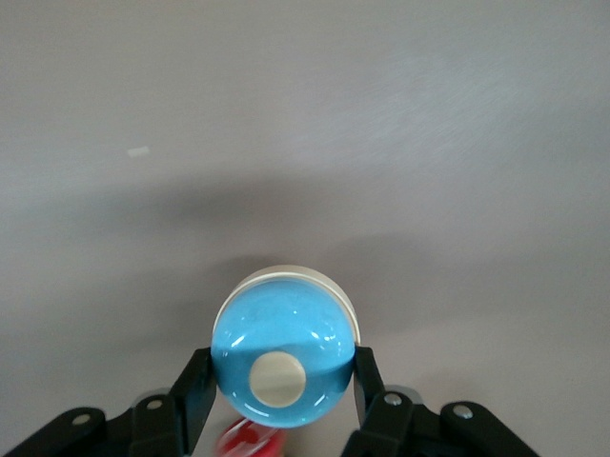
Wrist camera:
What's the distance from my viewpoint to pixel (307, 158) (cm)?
The depth is 21.5 centimetres.

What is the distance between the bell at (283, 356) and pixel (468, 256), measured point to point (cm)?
roughly 14.6 centimetres

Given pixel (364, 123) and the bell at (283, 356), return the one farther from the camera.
Looks like pixel (364, 123).

